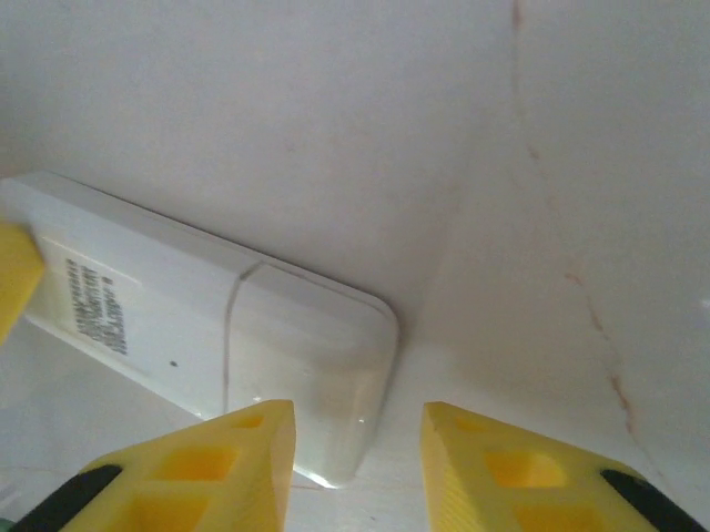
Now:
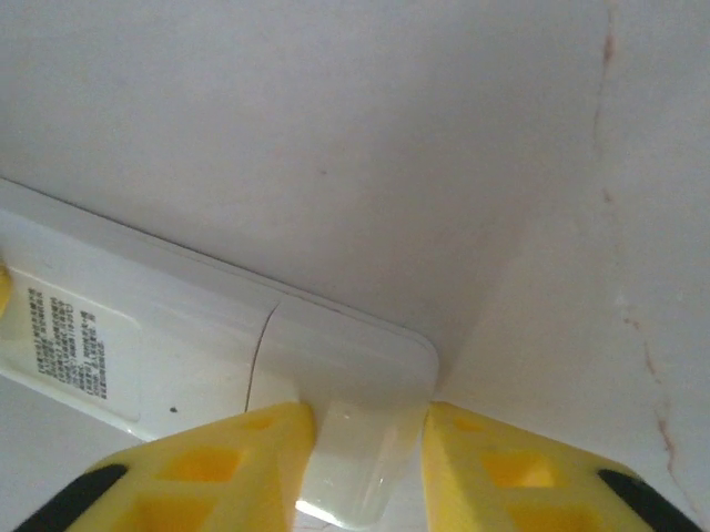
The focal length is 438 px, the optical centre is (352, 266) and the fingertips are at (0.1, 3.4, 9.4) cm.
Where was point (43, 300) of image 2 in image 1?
[77, 269]
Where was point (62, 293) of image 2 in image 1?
[89, 261]
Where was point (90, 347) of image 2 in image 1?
[111, 308]
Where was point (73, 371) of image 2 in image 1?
[102, 330]
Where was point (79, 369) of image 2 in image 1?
[105, 328]
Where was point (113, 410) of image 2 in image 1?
[131, 365]
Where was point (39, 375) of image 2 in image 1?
[78, 334]
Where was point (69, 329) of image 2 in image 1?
[96, 293]
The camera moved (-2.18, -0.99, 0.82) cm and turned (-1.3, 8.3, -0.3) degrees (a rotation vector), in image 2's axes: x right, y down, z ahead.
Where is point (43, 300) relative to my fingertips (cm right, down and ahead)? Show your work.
Match in image 1: (77, 269)
Lens distortion: small
Corrected for the turn = (77, 269) rotated by (1.3, -8.3, 0.3) degrees = (-21, 257)
Parallax in x = -21 − 43 = -64 px
Pixels from centre = -21 − 352 = -373 px
Depth = (focal length × move right − pixels from centre × move ahead) / parallax = (438 × (-2.18) − (-373) × 0.82) / (-64) = (-954.84 − (-305.86)) / (-64) = -648.98 / (-64) = 10.1 cm
Right of the camera = (x − centre x) × depth / focal length = (43 − 352) × 10.1 / 438 = -7.1 cm
Down from the camera = (y − centre y) × depth / focal length = (300 − 266) × 10.1 / 438 = 0.8 cm
Offset = (right, down, depth) − fingertips = (-7.1, 0.8, 10.1) − (0.1, 3.4, 9.4) = (-7.2, -2.6, 0.7) cm
Is that point where the fingertips would close? no
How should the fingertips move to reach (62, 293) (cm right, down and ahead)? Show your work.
Match in image 1: (89, 261)
Lens distortion: small
Corrected for the turn = (89, 261) rotated by (1.3, -8.3, 0.3) degrees = (-6, 248)
Parallax in x = -6 − 62 = -68 px
Pixels from centre = -6 − 352 = -358 px
Depth = (focal length × move right − pixels from centre × move ahead) / parallax = (438 × (-2.18) − (-358) × 0.82) / (-68) = (-954.84 − (-293.56)) / (-68) = -661.28 / (-68) = 9.7 cm
Right of the camera = (x − centre x) × depth / focal length = (62 − 352) × 9.7 / 438 = -6.4 cm
Down from the camera = (y − centre y) × depth / focal length = (293 − 266) × 9.7 / 438 = 0.6 cm
Offset = (right, down, depth) − fingertips = (-6.4, 0.6, 9.7) − (0.1, 3.4, 9.4) = (-6.5, -2.8, 0.3) cm
Is that point where the fingertips would close? no
